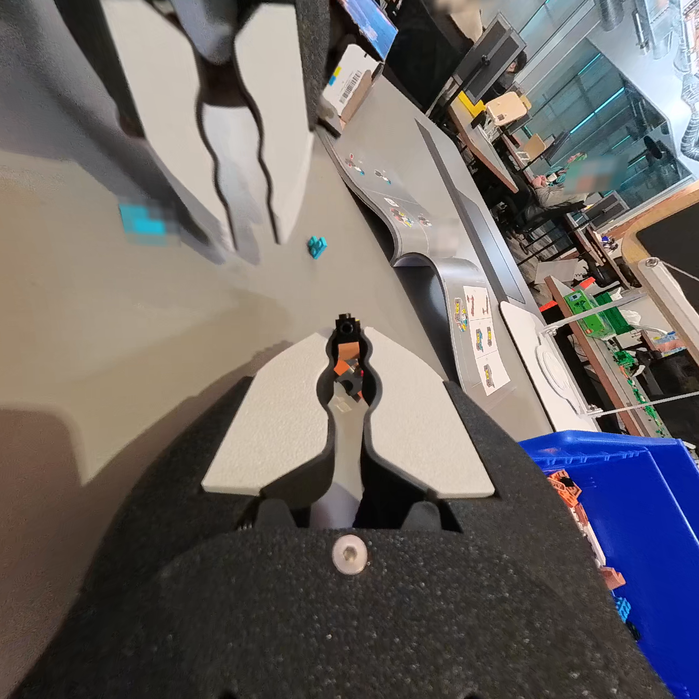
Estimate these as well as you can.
Depth comparison between point (325, 79) and point (215, 483): which is farther? Return JSON.
Answer: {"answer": "point (325, 79)"}
I want to know how far point (290, 414) is from the camera. In millimetres, please. Return JSON.
Answer: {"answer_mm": 82}
If I'm looking through this camera, how far away is point (19, 338)? In millimetres, please. Return JSON.
Answer: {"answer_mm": 107}
What depth does the camera see point (613, 557) at? In millimetres, please. Return JSON.
Answer: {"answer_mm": 282}
Tell me how far into the scene point (339, 133) sits, measured from the camera. In millimetres, please. Return JSON.
Answer: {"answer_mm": 329}
